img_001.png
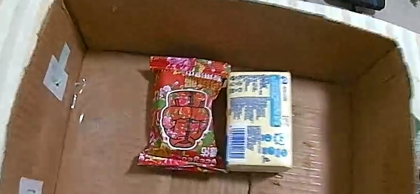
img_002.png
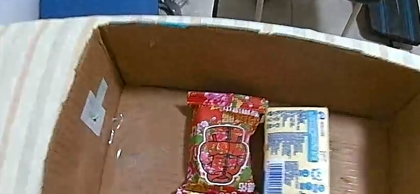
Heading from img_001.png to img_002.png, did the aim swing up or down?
up
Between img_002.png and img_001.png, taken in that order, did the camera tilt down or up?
down
